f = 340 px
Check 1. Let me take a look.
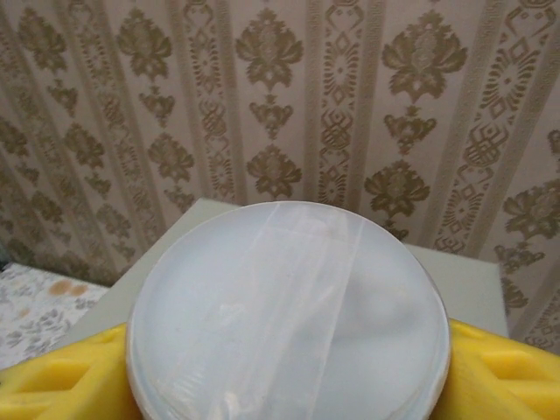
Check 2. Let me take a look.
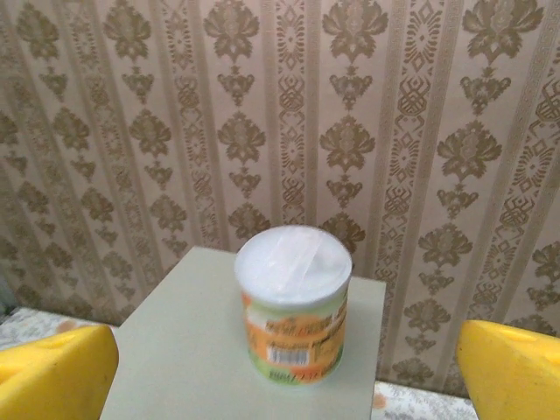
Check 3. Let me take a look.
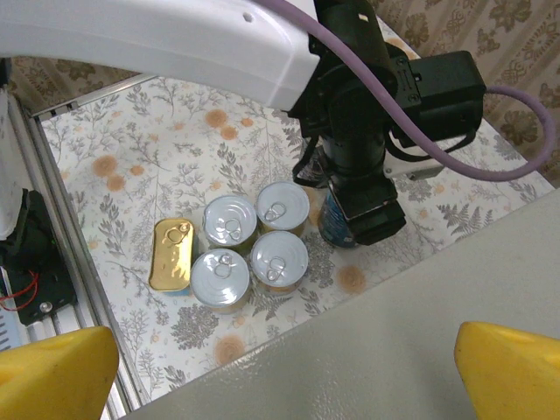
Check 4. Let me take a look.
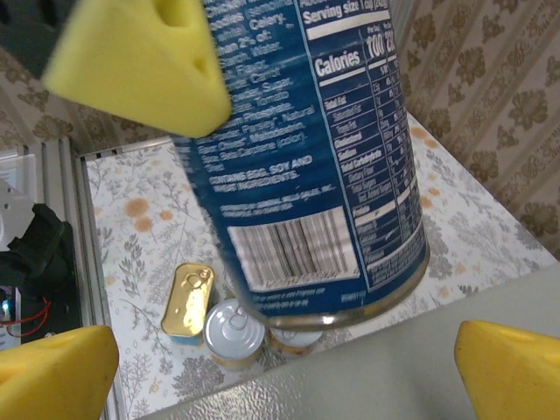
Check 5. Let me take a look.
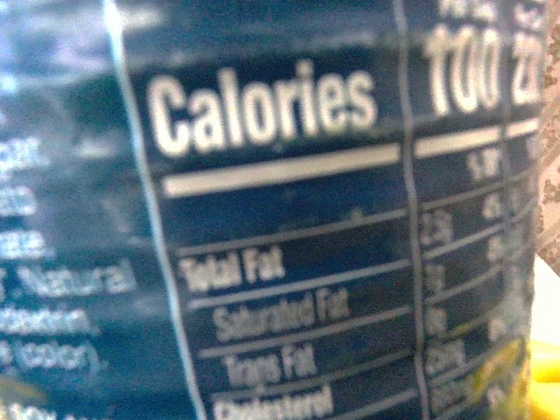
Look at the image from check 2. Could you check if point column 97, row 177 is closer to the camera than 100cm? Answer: Yes.
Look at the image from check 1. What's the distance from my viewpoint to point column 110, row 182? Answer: 51cm.
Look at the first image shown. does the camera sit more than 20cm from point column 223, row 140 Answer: Yes.
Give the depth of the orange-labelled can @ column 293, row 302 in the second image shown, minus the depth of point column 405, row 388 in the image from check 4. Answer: 7cm.
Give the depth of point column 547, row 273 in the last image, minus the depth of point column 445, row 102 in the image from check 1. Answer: 28cm.
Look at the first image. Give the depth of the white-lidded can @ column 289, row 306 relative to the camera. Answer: 8cm.
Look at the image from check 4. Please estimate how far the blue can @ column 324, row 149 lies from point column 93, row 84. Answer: 6cm.
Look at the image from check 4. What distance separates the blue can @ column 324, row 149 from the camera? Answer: 9cm.
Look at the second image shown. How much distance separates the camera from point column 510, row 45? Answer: 34cm.
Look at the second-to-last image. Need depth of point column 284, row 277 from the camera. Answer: 11cm.
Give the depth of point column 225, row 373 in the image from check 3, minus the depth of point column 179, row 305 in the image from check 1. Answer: 4cm.
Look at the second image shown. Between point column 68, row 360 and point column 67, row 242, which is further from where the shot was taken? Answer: Point column 67, row 242.
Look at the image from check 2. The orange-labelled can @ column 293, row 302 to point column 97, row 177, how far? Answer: 50cm.
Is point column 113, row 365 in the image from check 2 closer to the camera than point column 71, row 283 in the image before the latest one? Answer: Yes.
